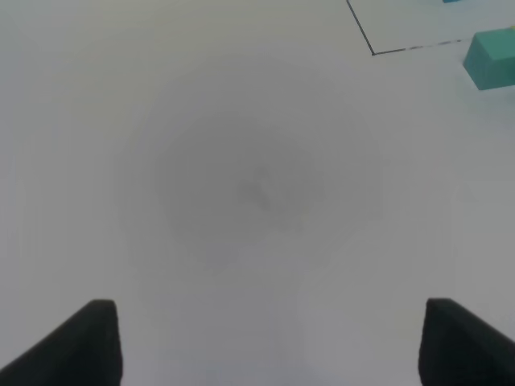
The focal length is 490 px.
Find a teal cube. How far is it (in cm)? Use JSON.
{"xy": [492, 58], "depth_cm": 46.1}
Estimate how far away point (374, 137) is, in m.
0.453
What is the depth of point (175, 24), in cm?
56.4
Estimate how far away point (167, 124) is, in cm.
47.6
